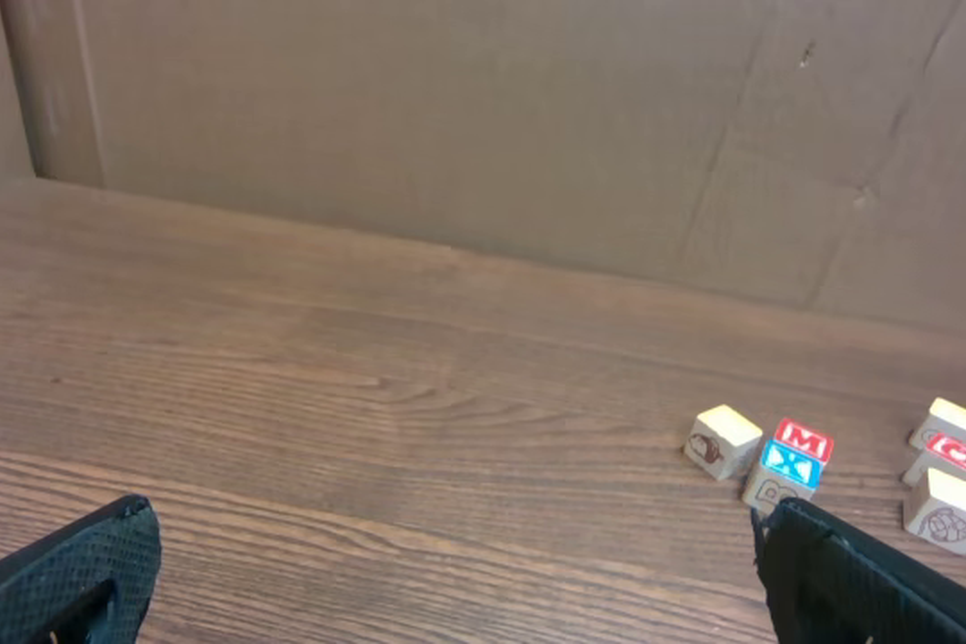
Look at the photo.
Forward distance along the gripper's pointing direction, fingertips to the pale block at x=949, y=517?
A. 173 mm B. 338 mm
A
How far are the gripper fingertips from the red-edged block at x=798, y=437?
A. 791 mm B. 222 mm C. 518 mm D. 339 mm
D
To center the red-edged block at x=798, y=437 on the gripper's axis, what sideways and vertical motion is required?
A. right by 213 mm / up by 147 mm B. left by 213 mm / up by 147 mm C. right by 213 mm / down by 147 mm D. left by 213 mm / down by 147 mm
C
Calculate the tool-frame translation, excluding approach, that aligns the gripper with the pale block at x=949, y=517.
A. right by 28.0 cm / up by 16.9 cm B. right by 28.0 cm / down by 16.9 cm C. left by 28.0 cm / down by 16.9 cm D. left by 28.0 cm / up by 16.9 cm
B
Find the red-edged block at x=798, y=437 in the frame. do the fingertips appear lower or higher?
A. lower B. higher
A
